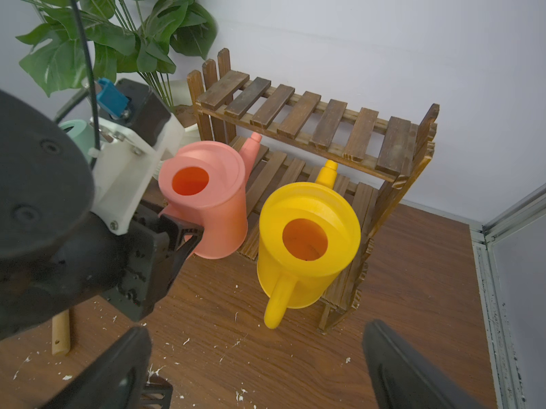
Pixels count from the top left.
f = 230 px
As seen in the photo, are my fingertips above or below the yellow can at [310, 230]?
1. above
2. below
2. below
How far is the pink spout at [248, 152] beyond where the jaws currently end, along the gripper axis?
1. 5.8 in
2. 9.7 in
2. 9.7 in
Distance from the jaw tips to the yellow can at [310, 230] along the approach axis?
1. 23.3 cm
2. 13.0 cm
2. 13.0 cm
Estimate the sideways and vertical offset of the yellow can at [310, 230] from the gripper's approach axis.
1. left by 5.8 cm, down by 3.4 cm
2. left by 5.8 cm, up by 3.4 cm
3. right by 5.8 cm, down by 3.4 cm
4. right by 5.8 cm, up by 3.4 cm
3. right by 5.8 cm, down by 3.4 cm
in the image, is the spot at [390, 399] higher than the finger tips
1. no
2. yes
1. no
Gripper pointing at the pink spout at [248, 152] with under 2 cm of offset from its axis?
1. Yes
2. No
1. Yes
